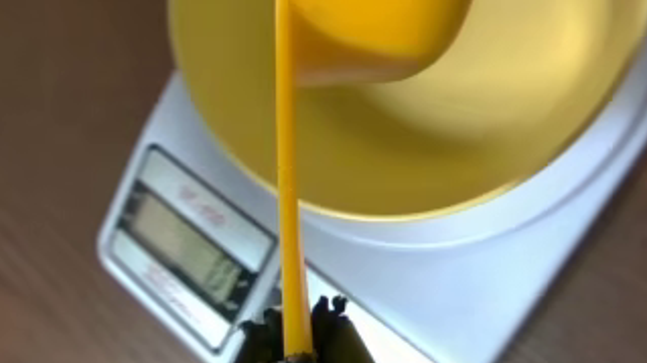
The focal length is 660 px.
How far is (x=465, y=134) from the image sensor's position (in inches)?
7.35

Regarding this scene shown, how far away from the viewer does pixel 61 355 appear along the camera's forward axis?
0.30m

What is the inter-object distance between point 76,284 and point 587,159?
22.7 centimetres

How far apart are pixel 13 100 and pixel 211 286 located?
154 mm

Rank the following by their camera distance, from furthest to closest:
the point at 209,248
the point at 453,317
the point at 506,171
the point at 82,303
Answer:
1. the point at 82,303
2. the point at 209,248
3. the point at 453,317
4. the point at 506,171

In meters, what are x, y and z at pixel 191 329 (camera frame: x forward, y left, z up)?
(0.257, 0.051, -0.057)

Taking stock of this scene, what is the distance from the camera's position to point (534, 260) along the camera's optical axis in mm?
200

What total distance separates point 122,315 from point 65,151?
0.267ft

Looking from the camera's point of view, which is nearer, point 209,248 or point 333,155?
point 333,155

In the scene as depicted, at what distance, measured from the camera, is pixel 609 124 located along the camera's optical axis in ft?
0.59

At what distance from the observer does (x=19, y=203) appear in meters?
0.32

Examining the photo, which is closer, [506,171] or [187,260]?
[506,171]

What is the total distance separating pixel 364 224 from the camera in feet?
0.68

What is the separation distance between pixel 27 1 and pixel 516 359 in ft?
0.90

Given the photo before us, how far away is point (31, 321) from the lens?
312mm

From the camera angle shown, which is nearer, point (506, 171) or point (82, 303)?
point (506, 171)

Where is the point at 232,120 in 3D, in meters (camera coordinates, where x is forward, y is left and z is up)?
(0.178, 0.025, 0.017)

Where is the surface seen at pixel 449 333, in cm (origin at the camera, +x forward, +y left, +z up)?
(21.1, -3.9, -4.7)

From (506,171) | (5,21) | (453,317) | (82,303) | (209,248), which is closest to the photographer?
(506,171)

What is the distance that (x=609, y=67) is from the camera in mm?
142

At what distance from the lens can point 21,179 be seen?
12.40 inches

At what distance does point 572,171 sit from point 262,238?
10.7 cm
